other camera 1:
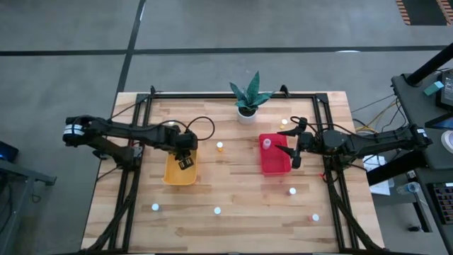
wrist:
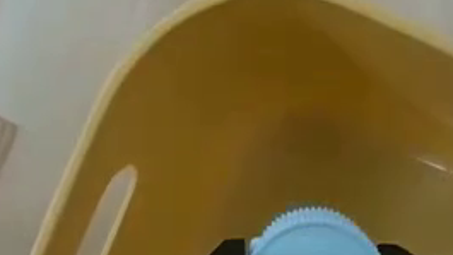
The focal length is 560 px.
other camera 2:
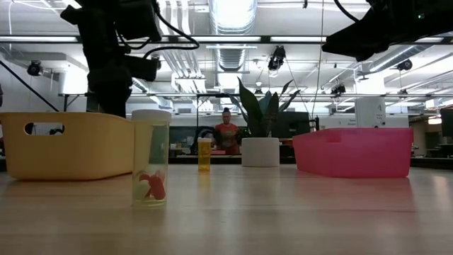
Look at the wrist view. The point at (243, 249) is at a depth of 0.102 m.
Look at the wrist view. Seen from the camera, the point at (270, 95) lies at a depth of 0.165 m.
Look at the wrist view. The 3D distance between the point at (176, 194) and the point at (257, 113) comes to 0.036 m.
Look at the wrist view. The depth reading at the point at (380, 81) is 0.135 m.
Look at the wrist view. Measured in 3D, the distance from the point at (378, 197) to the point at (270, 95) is 0.046 m.
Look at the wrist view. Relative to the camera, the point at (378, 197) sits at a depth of 0.168 m.
